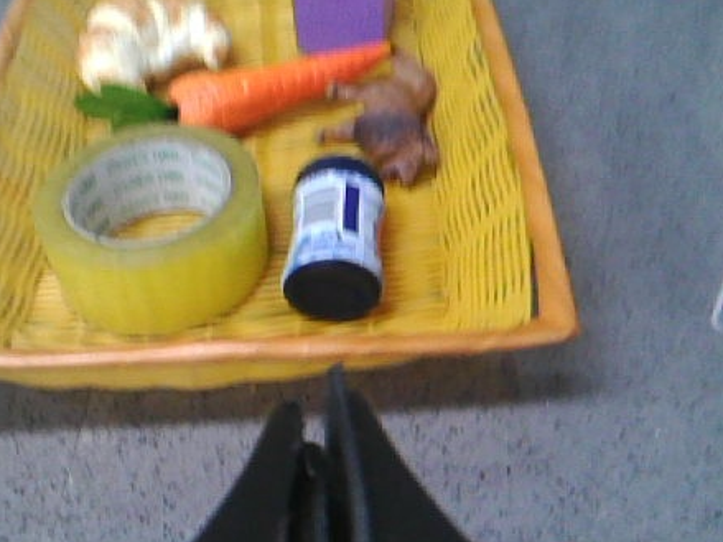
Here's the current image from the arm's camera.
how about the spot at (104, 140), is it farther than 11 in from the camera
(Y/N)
Y
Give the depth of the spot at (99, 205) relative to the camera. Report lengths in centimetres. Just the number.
41.6
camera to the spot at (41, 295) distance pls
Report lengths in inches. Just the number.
15.9
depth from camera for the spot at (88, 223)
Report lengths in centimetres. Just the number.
40.9
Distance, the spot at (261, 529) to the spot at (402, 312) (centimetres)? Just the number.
32.0
